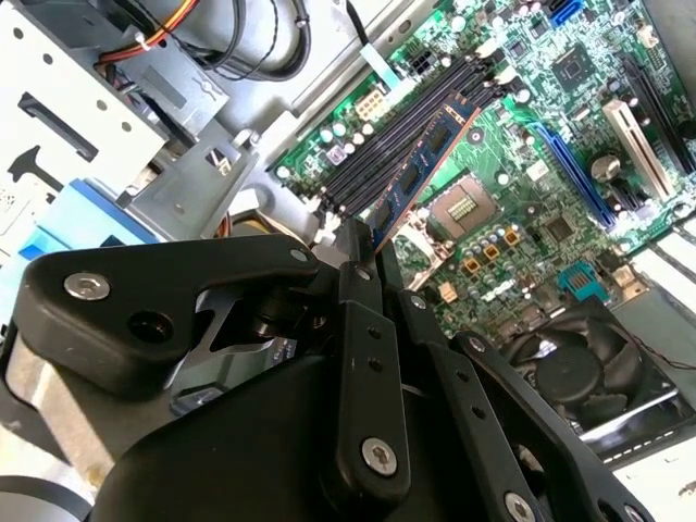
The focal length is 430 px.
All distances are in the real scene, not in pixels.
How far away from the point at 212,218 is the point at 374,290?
12.0cm

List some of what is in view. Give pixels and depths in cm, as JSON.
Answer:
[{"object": "ram", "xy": [424, 163], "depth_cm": 13.5}]

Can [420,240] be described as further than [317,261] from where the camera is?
Yes

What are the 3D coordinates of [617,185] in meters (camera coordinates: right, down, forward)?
(0.198, -0.055, 0.313)

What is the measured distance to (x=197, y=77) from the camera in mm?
242

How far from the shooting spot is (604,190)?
12.62 inches

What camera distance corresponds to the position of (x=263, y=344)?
0.362 ft

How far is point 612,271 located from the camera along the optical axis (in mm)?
331

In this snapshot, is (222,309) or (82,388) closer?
(82,388)

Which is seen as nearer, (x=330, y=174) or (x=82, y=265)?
(x=82, y=265)

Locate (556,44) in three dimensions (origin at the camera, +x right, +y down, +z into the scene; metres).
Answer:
(0.133, -0.138, 0.271)

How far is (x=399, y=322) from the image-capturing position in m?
0.114

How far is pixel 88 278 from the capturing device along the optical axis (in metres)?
0.073

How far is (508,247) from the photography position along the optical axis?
344 mm

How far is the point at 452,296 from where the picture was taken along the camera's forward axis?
14.28 inches

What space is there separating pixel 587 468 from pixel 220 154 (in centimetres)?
25.3

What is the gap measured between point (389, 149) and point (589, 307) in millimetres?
180

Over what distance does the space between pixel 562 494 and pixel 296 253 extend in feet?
0.254
